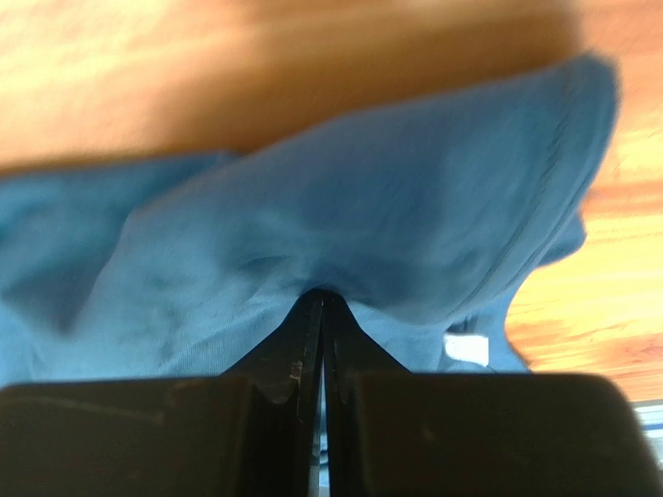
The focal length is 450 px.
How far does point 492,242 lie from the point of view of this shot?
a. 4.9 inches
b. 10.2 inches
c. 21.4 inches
a. 4.9 inches
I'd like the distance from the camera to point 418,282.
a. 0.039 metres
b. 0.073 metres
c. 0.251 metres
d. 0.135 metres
d. 0.135 metres
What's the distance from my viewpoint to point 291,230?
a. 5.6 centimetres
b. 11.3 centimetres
b. 11.3 centimetres
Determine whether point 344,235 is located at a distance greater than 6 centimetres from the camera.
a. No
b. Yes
b. Yes
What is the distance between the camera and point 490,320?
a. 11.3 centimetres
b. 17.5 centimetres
b. 17.5 centimetres
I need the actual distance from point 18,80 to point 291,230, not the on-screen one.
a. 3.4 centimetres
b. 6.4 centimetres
b. 6.4 centimetres
